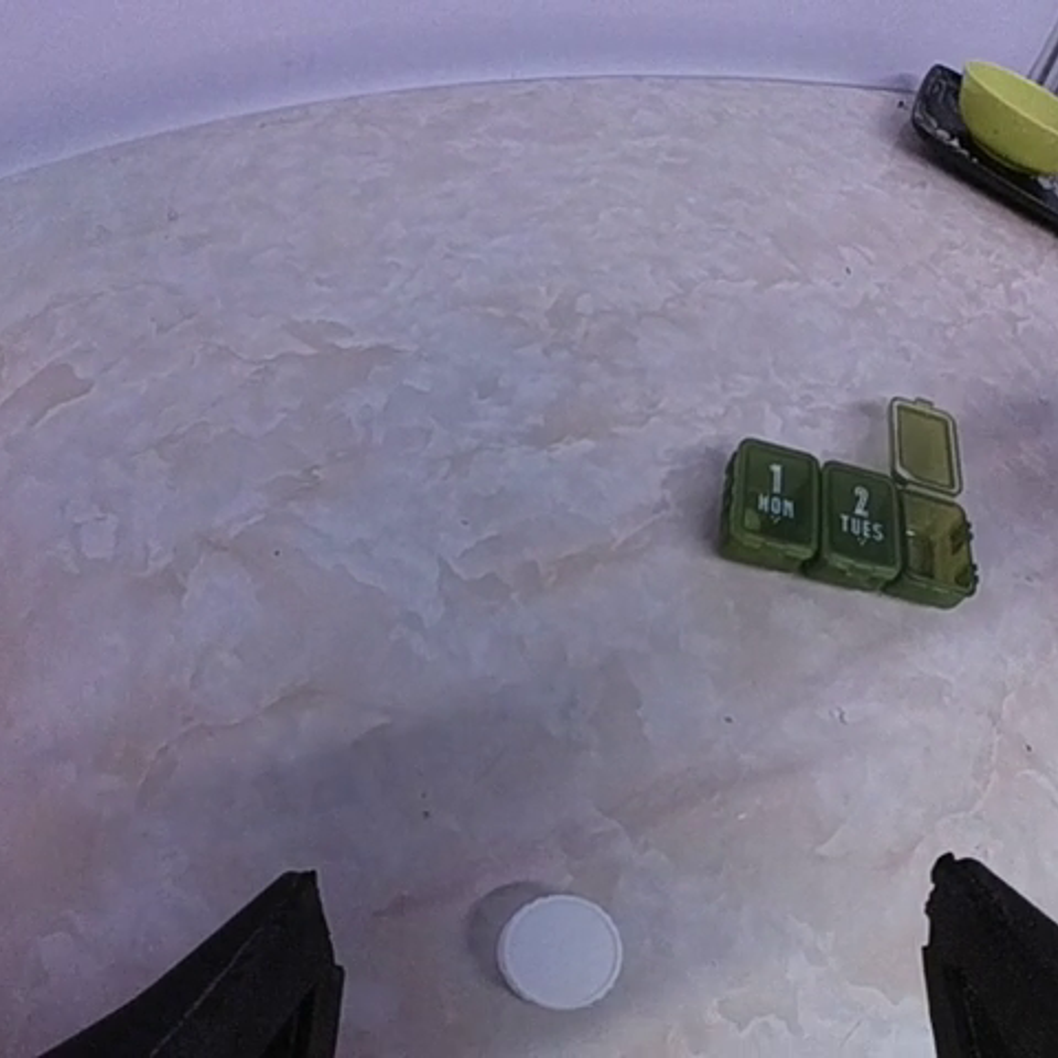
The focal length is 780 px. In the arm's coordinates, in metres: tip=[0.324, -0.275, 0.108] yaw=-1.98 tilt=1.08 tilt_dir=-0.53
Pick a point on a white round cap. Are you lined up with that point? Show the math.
White round cap: pixel (560, 946)
Spot straight below the gripper: (551, 955)
Error right in the picture ≈ 0.002 m
Error up in the picture ≈ 0.002 m
Picture right, in the arm's axes = (cos(yaw), sin(yaw)) = (cos(-1.98), sin(-1.98)) = (-0.398, -0.917)
Picture up, in the arm's axes = (-sin(yaw), cos(yaw)) = (0.917, -0.398)
Move = error right × picture right + error up × picture up = 0.002 × (-0.398, -0.917) + 0.002 × (0.917, -0.398) = (0.001, -0.003) m
New position = tip + move = (0.324, -0.275) + (0.001, -0.003) = (0.325, -0.278) m
Distance to move = √(0.001² + (-0.003)²) = 0.003 m
Lined up (within 0.02 m)? 0.003 < 0.02, so yes
